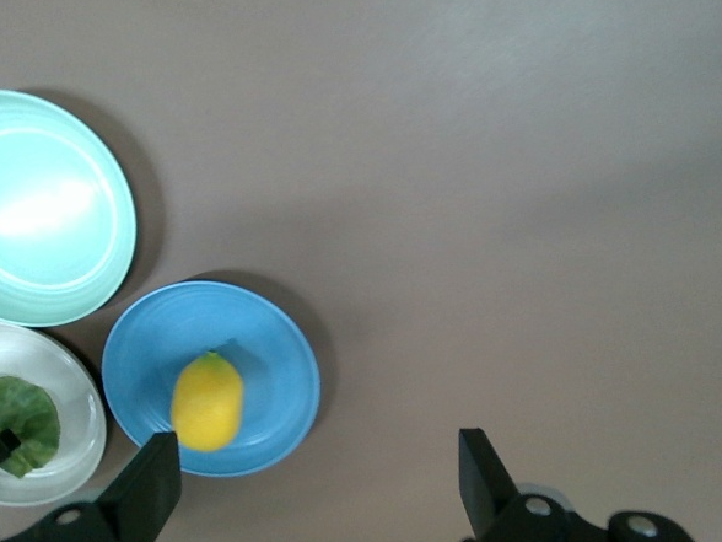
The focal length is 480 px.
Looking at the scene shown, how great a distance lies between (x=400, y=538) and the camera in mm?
506

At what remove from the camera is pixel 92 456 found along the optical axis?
0.457 m

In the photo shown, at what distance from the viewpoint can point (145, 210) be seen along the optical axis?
412mm

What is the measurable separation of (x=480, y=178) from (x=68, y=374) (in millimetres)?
422

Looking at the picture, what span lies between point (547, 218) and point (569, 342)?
0.395ft

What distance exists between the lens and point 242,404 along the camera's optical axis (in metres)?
0.453

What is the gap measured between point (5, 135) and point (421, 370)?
41.5 cm

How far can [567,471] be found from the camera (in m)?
0.482

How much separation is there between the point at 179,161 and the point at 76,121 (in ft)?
0.269

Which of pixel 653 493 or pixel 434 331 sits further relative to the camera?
pixel 653 493

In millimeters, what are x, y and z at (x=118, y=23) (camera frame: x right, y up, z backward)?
(-195, 198, -371)

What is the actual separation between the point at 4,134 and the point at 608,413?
23.52 inches

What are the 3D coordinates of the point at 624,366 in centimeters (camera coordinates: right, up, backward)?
(24.8, -9.0, -45.0)

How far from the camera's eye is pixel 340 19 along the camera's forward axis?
1.215ft

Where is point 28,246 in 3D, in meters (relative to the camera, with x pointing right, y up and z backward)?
(-0.296, 0.022, -0.413)

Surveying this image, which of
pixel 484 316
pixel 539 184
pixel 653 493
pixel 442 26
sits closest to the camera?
pixel 442 26

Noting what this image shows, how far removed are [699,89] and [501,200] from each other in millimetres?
177

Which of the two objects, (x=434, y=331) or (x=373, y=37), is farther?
(x=434, y=331)

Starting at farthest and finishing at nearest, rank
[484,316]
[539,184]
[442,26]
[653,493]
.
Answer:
[653,493], [484,316], [539,184], [442,26]

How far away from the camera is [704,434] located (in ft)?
1.539

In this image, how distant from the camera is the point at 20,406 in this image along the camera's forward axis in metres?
0.451

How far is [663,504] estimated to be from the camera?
1.613ft

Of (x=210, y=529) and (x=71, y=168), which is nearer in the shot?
(x=71, y=168)
